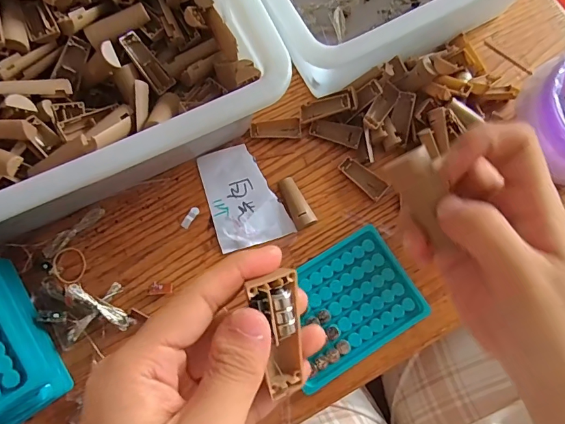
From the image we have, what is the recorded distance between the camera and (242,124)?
40.1 centimetres

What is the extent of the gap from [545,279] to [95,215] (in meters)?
0.358

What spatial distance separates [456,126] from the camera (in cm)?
38.4

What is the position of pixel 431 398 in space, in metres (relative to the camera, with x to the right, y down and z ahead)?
(0.144, 0.180, 0.404)

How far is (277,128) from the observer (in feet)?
1.354

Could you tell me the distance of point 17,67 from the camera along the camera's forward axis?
29.9 centimetres

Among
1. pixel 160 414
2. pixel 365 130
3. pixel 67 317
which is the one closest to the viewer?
pixel 160 414

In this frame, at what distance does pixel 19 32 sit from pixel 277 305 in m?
0.282

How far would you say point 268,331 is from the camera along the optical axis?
0.492 feet

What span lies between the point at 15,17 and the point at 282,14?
19.1 cm

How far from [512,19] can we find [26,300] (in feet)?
1.786

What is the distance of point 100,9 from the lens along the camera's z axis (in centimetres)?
32.2

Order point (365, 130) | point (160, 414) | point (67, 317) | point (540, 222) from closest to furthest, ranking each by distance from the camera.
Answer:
point (160, 414) < point (540, 222) < point (67, 317) < point (365, 130)

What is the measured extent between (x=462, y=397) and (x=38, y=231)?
1.394ft

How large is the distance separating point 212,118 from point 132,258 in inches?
6.41

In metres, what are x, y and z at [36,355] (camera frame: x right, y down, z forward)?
(-0.177, 0.103, 0.300)

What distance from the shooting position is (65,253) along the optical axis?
380mm

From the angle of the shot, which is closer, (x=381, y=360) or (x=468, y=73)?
(x=381, y=360)

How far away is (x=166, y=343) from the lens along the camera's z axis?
0.139m

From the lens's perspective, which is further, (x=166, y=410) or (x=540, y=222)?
(x=540, y=222)

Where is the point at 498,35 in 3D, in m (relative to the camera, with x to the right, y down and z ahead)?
(0.226, -0.185, 0.437)

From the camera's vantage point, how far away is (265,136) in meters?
0.411

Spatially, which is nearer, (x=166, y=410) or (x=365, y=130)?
(x=166, y=410)
